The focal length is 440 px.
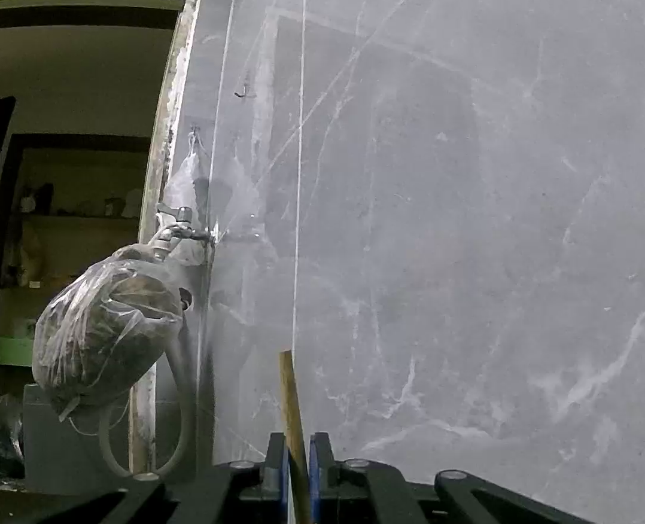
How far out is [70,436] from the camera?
1.040m

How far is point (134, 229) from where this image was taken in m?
2.097

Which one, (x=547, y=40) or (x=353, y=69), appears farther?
(x=353, y=69)

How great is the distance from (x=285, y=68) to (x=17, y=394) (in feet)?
6.530

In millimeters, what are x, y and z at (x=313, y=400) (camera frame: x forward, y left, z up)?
(294, 6, -94)

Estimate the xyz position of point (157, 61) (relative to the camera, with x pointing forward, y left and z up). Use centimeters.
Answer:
(172.9, 70.2, 91.5)

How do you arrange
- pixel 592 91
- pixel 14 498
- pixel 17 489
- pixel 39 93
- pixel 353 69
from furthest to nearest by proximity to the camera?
pixel 39 93 > pixel 17 489 > pixel 14 498 > pixel 353 69 > pixel 592 91

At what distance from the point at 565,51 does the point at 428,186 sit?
0.299 ft

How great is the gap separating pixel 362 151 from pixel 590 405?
198 millimetres

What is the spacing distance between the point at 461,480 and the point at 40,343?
0.723m

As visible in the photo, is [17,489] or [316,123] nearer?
[316,123]

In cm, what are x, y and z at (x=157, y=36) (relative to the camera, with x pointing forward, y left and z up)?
(155.8, 64.1, 94.9)

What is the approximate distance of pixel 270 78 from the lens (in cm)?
53.7

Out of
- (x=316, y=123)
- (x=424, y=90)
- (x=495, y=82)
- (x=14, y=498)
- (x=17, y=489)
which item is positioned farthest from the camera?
(x=17, y=489)

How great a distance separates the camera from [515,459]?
12.8 centimetres

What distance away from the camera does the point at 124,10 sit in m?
1.095

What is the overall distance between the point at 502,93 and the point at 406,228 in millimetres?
82

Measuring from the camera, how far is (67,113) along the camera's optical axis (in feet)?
6.255

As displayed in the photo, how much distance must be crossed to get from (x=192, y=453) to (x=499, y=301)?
0.787 meters

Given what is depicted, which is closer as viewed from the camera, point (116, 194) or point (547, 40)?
point (547, 40)

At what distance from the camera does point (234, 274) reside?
60.3 centimetres

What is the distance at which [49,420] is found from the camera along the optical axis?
1.040 m

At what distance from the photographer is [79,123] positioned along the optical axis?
1.994 meters
